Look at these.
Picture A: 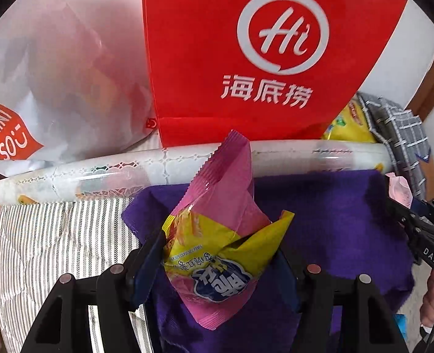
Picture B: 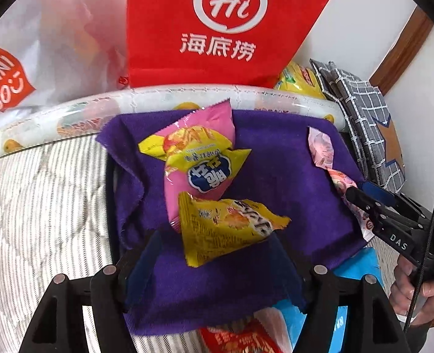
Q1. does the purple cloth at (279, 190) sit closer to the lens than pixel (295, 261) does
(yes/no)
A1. no

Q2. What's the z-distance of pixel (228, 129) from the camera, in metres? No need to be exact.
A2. Somewhere near 0.17 m.

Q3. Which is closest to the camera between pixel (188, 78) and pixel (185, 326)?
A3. Looks like pixel (185, 326).

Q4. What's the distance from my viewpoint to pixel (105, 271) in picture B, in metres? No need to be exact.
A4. Approximately 0.06 m.

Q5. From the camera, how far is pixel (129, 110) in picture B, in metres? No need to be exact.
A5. Somewhere near 0.18 m.

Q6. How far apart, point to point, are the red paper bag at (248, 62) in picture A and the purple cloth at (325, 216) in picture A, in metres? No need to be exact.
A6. Best guess: 0.19 m.

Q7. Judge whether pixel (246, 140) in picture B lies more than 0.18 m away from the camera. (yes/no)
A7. yes

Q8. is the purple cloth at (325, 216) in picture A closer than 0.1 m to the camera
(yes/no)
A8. no

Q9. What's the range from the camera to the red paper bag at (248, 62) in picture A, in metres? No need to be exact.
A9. Its depth is about 0.14 m.

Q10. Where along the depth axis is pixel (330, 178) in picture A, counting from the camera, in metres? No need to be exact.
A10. Maybe 0.20 m.

